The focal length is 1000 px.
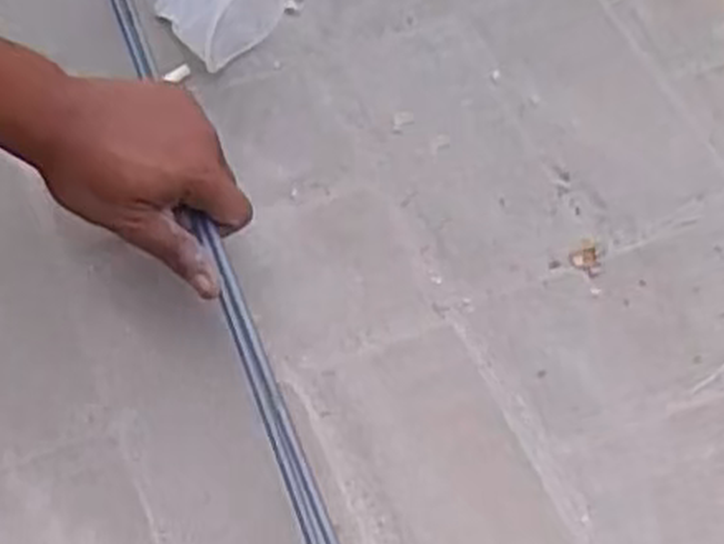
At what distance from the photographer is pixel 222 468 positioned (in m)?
0.56

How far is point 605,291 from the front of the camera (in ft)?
2.12

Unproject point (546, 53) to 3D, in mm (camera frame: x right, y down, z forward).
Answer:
(120, -145, 701)

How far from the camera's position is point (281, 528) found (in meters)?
0.54

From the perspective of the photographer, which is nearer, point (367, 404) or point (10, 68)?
point (10, 68)

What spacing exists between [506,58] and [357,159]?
122 mm

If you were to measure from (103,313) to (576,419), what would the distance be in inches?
11.27

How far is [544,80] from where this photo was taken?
69.4 centimetres

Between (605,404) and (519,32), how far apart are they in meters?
0.27

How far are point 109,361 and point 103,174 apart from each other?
0.12 meters

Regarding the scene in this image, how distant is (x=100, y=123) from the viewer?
0.53 metres

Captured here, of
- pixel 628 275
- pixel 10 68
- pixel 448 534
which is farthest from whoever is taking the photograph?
pixel 628 275

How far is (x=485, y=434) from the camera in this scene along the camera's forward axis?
59.0cm

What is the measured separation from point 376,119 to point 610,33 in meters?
0.17

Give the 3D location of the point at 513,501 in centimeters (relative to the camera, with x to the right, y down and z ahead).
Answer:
(8.3, 12.9, 57.0)

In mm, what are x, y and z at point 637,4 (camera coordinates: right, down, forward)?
(192, -189, 758)

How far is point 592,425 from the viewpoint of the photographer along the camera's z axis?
23.58 inches

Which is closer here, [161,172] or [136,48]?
[161,172]

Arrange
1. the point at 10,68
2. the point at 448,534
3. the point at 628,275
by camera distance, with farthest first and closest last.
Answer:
1. the point at 628,275
2. the point at 448,534
3. the point at 10,68

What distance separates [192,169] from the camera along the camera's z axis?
0.53 metres

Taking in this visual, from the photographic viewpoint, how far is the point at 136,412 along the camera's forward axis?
566mm

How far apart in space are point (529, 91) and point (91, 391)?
1.144 feet
